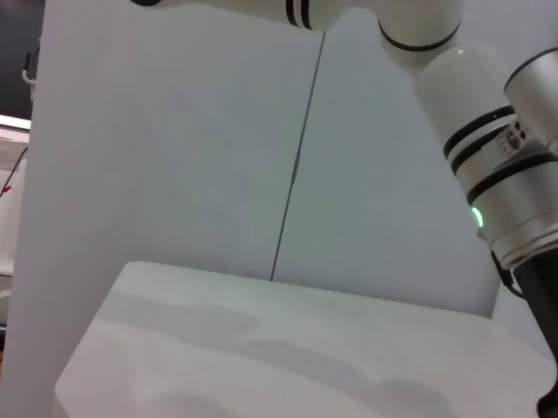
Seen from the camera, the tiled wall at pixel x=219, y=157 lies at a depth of 0.797 m.
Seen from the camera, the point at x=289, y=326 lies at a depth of 0.653 m.
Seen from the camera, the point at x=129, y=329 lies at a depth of 0.546 m.
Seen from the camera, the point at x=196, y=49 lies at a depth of 0.755 m.
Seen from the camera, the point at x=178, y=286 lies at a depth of 0.710 m.
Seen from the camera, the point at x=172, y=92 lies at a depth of 0.767 m.
